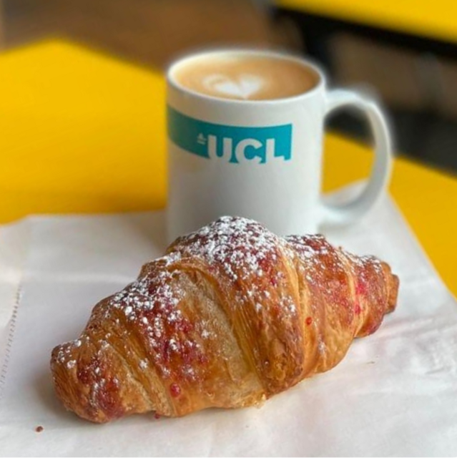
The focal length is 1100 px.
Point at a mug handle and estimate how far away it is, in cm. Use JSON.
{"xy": [378, 165], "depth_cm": 59.9}
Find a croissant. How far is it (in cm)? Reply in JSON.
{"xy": [222, 323], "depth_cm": 46.9}
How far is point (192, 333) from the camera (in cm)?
46.7
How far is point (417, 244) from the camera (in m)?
0.590
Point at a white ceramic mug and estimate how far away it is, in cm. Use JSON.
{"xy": [259, 157], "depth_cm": 54.7}
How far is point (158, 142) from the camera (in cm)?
70.6
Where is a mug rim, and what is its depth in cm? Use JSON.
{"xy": [246, 53], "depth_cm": 60.2}
